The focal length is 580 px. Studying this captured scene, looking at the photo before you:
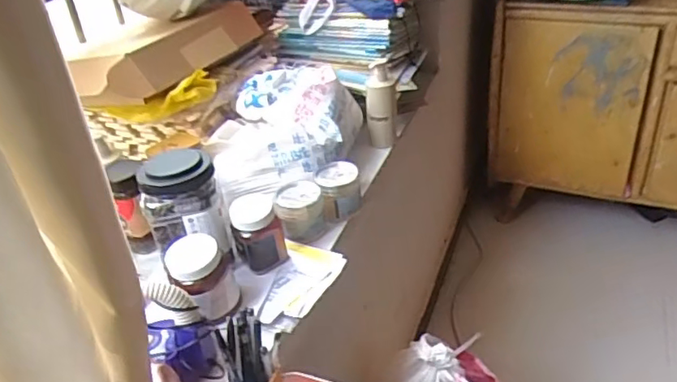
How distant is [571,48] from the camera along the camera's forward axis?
1.74 metres

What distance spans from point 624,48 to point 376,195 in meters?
0.86

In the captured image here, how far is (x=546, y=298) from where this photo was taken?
216.0cm

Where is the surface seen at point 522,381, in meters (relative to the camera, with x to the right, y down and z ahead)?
(0.658, 0.682, 2.075)

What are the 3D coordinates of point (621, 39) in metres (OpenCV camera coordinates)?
(0.839, -0.449, 1.718)

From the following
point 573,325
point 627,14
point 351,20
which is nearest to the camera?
point 351,20

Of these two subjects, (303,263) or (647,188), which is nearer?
(303,263)

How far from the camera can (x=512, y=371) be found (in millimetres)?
2096

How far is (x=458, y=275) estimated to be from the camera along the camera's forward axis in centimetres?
220.2

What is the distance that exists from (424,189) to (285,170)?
992 millimetres

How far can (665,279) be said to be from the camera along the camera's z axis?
2037mm

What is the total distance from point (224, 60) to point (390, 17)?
381 mm

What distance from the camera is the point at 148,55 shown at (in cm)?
102.2

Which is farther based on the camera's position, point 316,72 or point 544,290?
point 544,290

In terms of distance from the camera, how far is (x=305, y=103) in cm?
109.4

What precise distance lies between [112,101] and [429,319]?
1531 mm

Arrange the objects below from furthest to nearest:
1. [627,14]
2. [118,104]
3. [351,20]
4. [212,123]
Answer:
[627,14] → [351,20] → [212,123] → [118,104]

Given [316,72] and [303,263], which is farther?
[316,72]

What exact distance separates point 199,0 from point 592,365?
5.838ft

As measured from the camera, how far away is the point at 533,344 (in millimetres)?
2111

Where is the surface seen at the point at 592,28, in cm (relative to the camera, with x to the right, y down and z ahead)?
(76.2, -48.8, 173.6)

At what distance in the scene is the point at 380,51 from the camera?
4.214ft

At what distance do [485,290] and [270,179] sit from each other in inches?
54.85
